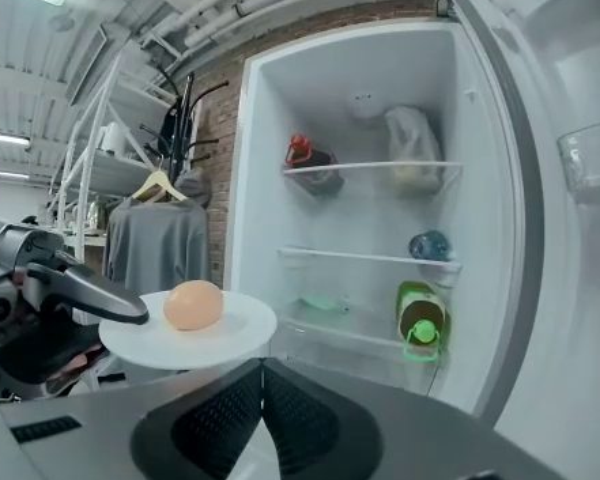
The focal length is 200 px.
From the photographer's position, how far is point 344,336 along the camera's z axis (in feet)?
1.411

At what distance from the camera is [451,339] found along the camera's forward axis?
356 millimetres

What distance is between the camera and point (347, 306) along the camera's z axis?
628mm

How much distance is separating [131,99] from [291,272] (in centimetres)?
137.1

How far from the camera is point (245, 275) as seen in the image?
405mm

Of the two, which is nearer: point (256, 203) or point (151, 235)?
point (256, 203)

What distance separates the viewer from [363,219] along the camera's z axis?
727mm

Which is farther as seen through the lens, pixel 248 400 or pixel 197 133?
pixel 197 133

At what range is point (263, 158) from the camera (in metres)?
0.448

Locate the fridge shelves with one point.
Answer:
[359, 254]

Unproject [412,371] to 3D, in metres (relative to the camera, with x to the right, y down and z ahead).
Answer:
(0.238, 0.256, 0.353)

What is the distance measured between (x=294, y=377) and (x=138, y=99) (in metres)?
1.546

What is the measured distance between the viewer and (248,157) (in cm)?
40.2

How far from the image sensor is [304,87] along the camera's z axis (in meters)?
0.481

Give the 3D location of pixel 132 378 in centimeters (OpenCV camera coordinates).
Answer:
(-65.0, 54.7, 54.2)

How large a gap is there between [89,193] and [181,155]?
4.544ft

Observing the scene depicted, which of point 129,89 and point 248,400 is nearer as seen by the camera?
point 248,400

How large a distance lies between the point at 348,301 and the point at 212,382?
0.706 m

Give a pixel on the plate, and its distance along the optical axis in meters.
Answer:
(234, 333), 0.154 meters
